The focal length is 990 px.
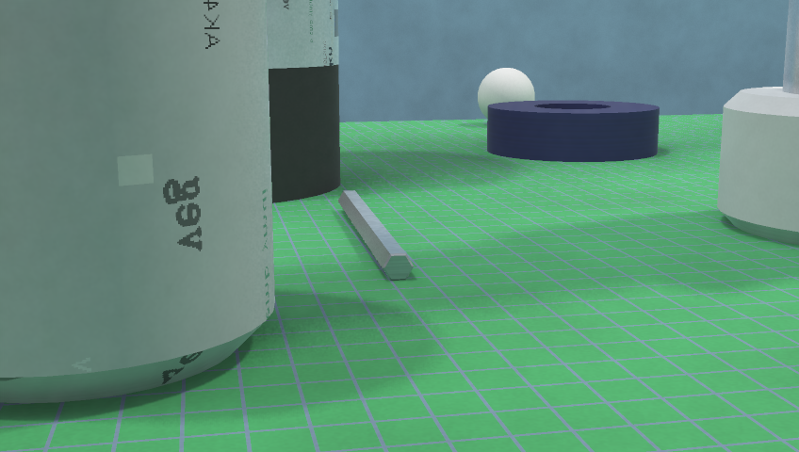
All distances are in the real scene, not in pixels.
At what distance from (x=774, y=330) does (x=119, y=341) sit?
109 mm

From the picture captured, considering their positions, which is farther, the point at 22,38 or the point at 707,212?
the point at 707,212

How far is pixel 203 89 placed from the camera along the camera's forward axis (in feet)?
0.447

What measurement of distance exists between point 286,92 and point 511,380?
168mm

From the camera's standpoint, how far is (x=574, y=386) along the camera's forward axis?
0.144 meters

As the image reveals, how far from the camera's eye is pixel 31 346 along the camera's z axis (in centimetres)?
13.0

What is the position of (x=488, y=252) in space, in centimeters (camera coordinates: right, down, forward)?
(2.1, 0.6, 23.0)

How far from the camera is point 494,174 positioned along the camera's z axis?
13.89 inches

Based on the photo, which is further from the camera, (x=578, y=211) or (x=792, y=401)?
(x=578, y=211)

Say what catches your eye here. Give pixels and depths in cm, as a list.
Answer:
- ball (504, 88): 51.4 cm

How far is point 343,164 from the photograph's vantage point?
0.381 meters

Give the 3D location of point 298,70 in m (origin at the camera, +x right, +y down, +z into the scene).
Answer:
(-0.030, -0.047, 0.295)

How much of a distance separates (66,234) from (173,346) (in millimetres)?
22

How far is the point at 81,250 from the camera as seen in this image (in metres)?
0.129

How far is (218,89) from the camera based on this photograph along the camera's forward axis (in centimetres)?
13.8

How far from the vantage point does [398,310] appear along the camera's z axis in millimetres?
183

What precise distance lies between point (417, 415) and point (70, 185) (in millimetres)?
55

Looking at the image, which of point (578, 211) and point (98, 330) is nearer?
point (98, 330)
